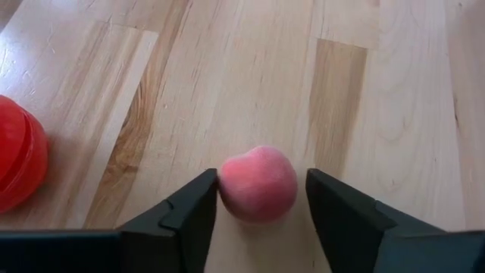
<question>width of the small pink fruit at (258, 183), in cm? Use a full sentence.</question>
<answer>To grasp the small pink fruit at (258, 183), the gripper must open about 3.4 cm.</answer>
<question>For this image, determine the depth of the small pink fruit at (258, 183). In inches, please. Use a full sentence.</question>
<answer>The distance between the lens and the small pink fruit at (258, 183) is 3.9 in.</answer>
